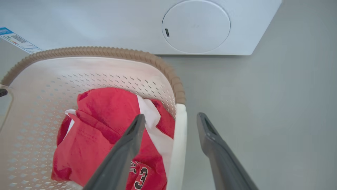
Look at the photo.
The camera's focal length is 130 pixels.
How far off is the spot at (95, 103) from whoever took this picture? Tell me briefly.
The camera is 0.210 m from the spot at (95, 103).

Let me know the depth of the spot at (303, 142). Tell me briefly.
Roughly 0.225 m.

Depth of the spot at (41, 76) from the viewer? Tell me briefly.
I'd estimate 0.204 m.

Tell me how far it is between the spot at (91, 104) and the spot at (95, 103). Tell me briefly.
approx 0.007 m

